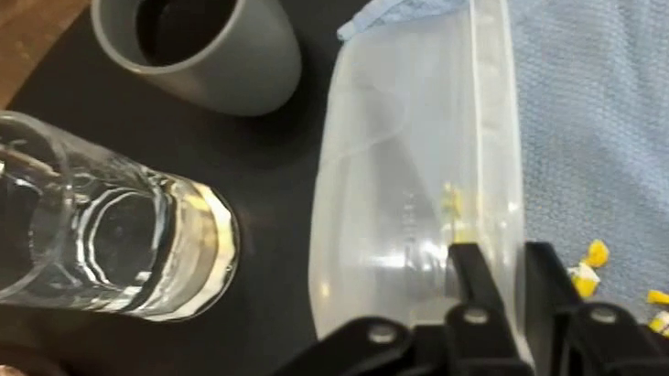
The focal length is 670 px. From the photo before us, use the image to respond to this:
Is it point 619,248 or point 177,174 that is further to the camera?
point 177,174

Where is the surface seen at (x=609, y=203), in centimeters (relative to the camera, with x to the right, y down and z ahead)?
(15.5, 0.9, 36.7)

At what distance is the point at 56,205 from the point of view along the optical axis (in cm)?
33.7

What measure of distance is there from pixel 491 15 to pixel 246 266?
0.281 metres

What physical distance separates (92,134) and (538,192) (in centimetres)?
31.4

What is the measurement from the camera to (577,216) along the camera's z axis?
37.2cm

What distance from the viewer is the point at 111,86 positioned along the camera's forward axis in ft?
1.645

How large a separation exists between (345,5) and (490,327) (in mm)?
360

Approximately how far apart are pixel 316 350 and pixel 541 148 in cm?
30.4

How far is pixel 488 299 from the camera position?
13.4 cm

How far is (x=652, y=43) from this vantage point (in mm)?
377

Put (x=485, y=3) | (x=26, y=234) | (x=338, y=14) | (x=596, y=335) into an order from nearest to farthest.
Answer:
(x=596, y=335)
(x=485, y=3)
(x=26, y=234)
(x=338, y=14)

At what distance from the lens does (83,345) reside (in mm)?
461

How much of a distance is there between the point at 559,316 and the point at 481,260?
2.6 centimetres

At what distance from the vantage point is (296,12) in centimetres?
46.1

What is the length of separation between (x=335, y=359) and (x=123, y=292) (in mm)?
271

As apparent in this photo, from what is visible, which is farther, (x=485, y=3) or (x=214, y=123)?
(x=214, y=123)

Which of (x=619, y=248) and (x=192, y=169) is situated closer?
(x=619, y=248)

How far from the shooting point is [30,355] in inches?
17.07

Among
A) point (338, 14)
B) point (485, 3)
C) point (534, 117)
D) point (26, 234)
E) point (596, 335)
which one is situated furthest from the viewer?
point (338, 14)

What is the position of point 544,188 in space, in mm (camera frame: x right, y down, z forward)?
(122, 0, 382)

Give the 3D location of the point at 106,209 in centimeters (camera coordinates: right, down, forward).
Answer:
(-11.0, 1.1, 33.5)

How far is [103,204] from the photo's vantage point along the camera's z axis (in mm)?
333
